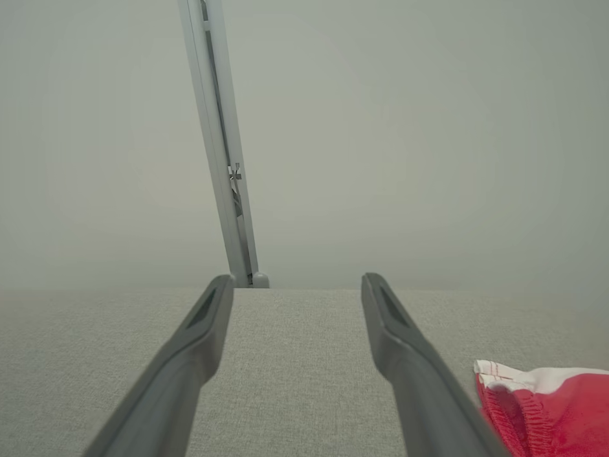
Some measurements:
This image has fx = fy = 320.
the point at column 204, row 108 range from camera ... 24.1 inches
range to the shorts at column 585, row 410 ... 8.4 inches
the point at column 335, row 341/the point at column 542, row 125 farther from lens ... The point at column 542, row 125
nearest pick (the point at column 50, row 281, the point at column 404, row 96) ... The point at column 404, row 96
